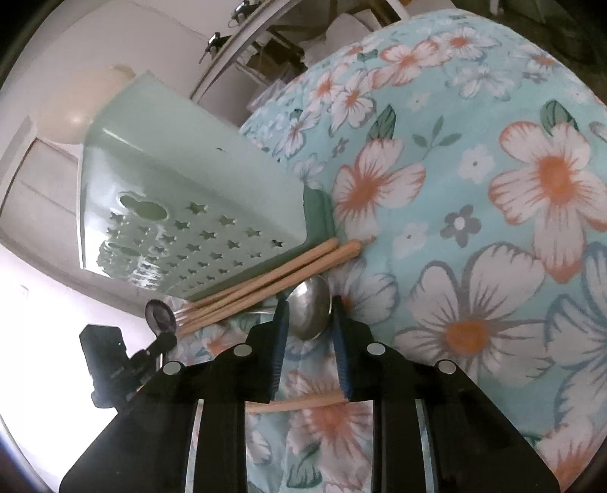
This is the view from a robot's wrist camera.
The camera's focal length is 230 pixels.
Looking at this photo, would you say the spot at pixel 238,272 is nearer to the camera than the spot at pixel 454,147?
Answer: No.
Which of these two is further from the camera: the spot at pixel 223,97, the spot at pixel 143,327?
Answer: The spot at pixel 223,97.
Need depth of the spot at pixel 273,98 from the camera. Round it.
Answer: Approximately 31 centimetres.
